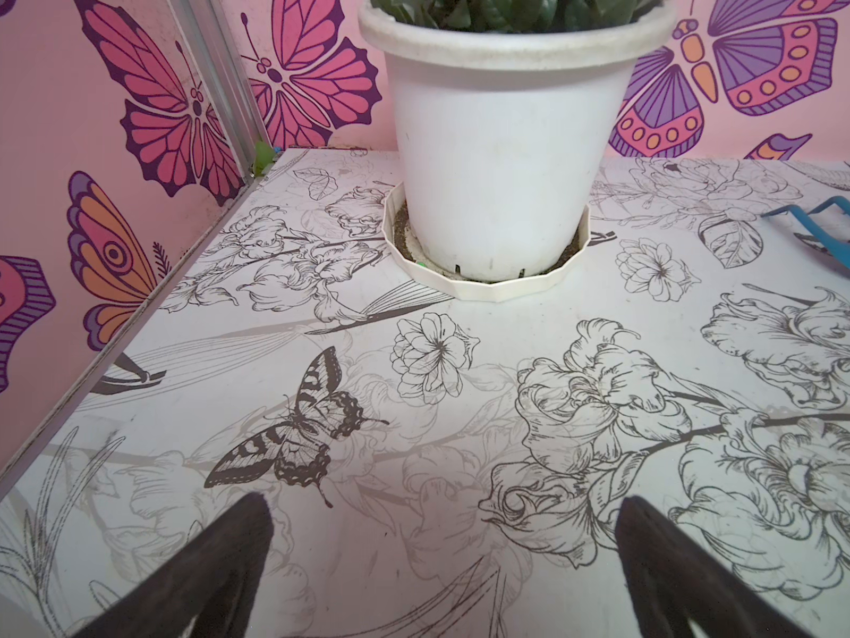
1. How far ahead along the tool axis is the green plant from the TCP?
That'd be 14.7 cm.
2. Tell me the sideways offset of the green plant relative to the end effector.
Estimate: 0.9 cm to the right.
